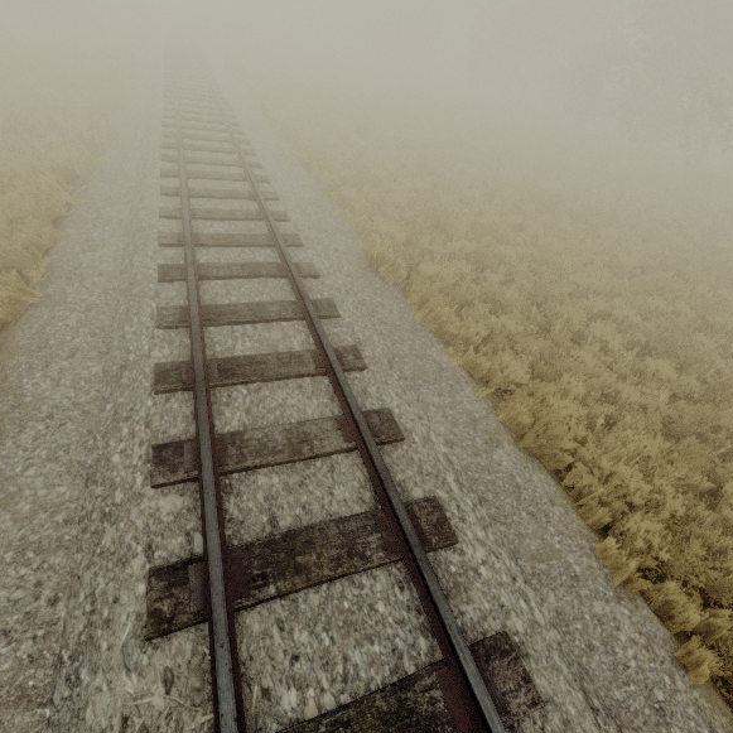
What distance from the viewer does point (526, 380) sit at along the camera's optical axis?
6435 mm

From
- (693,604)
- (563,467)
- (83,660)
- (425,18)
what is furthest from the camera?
(425,18)

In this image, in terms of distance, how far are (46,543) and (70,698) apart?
1223mm

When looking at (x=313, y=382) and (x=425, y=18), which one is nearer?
(x=313, y=382)

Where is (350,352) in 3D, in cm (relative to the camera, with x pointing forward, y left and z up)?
(546, 21, 18)

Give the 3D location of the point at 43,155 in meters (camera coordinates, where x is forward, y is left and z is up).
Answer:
(10.30, 8.04, 5.25)

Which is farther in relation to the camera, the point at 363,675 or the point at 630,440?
the point at 630,440

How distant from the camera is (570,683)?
2956 mm

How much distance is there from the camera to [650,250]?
40.5 ft

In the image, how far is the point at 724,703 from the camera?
11.0 ft

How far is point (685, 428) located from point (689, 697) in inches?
167

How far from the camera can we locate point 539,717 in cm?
274

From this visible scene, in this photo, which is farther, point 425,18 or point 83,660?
point 425,18

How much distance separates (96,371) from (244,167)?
806 centimetres

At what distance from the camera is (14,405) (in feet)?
14.1

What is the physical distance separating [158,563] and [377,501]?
1877mm

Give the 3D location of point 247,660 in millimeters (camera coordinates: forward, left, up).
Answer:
(2750, 809, -2013)

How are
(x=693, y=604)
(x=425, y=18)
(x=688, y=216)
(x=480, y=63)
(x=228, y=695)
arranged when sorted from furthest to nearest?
(x=425, y=18) → (x=480, y=63) → (x=688, y=216) → (x=693, y=604) → (x=228, y=695)

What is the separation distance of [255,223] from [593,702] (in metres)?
8.61

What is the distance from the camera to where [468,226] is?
36.1 ft

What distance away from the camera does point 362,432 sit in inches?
164

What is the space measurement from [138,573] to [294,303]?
4.04 m

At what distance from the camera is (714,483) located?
5.49m
